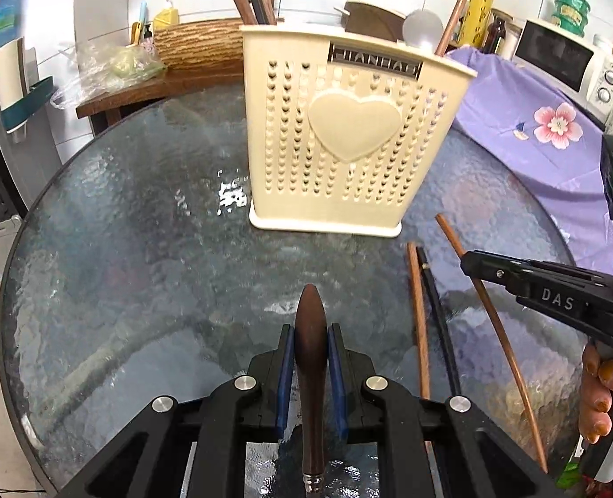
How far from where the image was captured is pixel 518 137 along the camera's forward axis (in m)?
0.533

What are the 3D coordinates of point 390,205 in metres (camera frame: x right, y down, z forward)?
(0.067, -0.036, 0.209)

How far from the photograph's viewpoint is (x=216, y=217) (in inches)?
9.07

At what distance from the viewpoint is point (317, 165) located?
181mm

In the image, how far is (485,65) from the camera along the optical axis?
2.096 feet

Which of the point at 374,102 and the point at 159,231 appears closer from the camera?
the point at 374,102

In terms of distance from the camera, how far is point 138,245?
20.2cm

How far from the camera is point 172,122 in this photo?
0.358 m

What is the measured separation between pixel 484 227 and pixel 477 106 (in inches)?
22.26

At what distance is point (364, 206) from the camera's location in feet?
0.690

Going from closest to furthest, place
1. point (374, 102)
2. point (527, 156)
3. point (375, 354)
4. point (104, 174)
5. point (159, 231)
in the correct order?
point (374, 102)
point (375, 354)
point (159, 231)
point (104, 174)
point (527, 156)

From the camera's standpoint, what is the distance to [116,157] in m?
0.290

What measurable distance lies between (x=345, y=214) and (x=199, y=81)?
0.574 meters

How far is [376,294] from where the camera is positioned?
19.7cm

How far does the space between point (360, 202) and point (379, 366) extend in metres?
0.121

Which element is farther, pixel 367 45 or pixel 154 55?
pixel 154 55

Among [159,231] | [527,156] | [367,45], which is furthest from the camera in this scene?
[527,156]

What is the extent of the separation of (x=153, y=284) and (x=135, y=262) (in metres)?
0.032

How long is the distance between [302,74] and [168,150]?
0.813ft

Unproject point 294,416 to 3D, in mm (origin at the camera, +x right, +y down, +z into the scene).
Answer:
(-7, 97, 137)

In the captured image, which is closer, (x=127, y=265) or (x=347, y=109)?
(x=347, y=109)

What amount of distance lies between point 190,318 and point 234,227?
0.287 feet

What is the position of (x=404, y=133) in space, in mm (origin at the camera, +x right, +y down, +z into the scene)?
(63, -75, 156)
